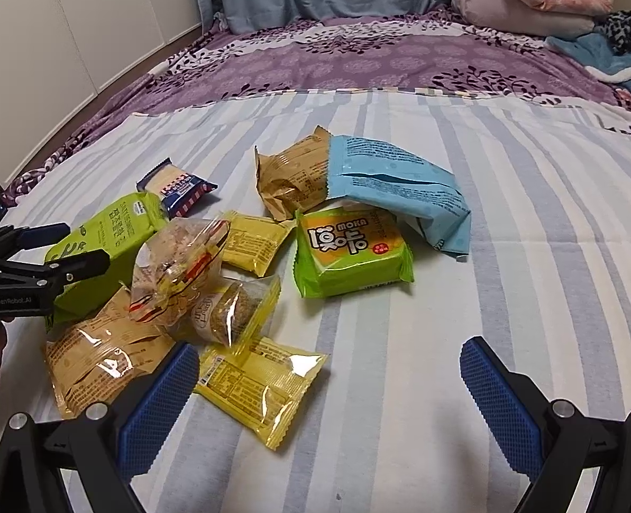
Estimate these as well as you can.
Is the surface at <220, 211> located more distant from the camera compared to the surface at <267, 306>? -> yep
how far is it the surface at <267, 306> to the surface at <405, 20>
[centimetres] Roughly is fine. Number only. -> 129
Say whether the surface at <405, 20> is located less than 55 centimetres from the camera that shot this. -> nope
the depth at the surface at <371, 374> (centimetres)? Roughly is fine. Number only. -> 16
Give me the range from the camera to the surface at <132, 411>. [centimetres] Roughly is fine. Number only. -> 7
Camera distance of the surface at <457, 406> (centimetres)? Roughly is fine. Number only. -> 14
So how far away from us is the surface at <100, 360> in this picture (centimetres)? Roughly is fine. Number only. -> 16
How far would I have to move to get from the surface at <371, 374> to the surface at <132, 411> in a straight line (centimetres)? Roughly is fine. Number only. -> 13
